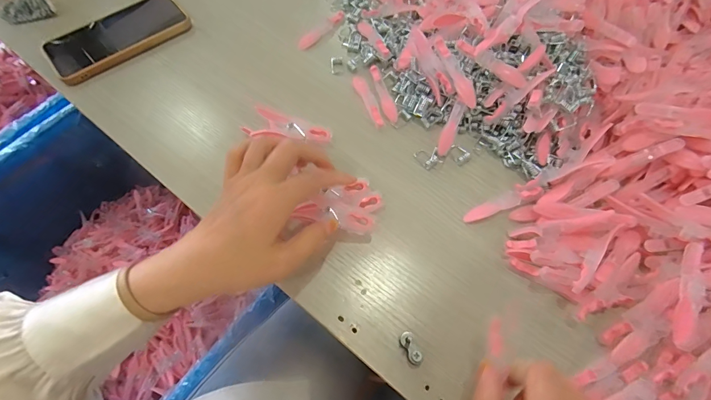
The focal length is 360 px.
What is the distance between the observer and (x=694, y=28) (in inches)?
16.59

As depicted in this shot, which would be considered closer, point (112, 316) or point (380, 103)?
point (112, 316)

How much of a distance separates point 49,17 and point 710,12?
80.3 cm

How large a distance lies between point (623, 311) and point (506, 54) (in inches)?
10.17

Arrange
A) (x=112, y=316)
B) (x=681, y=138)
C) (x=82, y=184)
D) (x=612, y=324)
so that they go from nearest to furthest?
1. (x=112, y=316)
2. (x=612, y=324)
3. (x=681, y=138)
4. (x=82, y=184)

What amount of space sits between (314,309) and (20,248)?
2.981ft

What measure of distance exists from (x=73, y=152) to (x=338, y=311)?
2.889 feet

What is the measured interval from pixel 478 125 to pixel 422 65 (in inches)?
3.38

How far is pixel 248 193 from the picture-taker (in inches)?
10.41

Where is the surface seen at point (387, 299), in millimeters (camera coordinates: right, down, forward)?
(27, 84, 305)

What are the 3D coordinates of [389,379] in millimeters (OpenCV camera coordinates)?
(27, 138, 277)

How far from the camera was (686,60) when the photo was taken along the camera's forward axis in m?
0.389

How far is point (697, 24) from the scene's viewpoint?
1.393 feet

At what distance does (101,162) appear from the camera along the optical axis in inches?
35.43

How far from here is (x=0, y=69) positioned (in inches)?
34.12

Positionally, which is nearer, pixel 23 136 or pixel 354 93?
pixel 354 93

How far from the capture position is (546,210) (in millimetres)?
324

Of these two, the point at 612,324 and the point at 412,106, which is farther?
the point at 412,106

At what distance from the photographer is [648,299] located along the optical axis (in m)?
0.286

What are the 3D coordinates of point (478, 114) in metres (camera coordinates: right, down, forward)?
(0.127, -0.088, 0.371)

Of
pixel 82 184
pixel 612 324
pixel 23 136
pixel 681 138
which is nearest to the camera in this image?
pixel 612 324

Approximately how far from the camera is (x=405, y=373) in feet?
0.913

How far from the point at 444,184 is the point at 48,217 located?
0.965m
